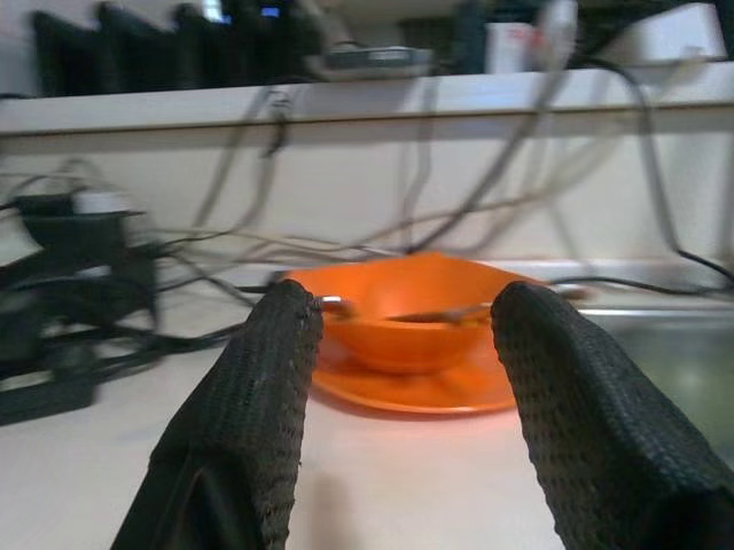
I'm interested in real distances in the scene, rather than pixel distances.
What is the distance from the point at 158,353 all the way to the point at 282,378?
14.07 inches

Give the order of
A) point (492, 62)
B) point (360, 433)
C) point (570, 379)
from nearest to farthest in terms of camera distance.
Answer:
point (570, 379)
point (360, 433)
point (492, 62)

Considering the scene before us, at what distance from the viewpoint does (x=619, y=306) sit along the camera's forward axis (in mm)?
477

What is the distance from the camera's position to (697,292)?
20.18 inches

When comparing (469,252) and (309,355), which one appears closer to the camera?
(309,355)

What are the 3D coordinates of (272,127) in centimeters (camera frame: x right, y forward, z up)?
(-11.4, 54.0, 17.1)

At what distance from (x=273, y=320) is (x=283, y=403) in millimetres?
16

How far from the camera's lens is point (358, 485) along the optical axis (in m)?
0.23

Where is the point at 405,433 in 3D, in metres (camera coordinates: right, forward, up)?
(0.020, 0.265, -0.091)

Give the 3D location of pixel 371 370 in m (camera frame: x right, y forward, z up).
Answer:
(0.001, 0.342, -0.070)

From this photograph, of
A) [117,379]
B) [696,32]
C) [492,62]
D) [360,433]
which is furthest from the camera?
[492,62]

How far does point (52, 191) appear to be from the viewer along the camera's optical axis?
21.72 inches

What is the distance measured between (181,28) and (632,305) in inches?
23.94

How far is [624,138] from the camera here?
0.50 m

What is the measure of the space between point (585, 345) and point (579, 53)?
1.672 ft

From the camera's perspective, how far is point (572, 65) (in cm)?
47.2

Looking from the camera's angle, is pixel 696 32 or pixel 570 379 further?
pixel 696 32

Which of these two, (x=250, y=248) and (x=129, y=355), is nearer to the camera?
(x=129, y=355)

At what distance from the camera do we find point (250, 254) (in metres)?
0.57

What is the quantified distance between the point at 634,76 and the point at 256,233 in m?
0.45

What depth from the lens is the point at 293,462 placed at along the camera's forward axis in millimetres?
74

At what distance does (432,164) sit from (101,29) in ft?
1.42

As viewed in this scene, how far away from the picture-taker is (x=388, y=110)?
0.50 meters
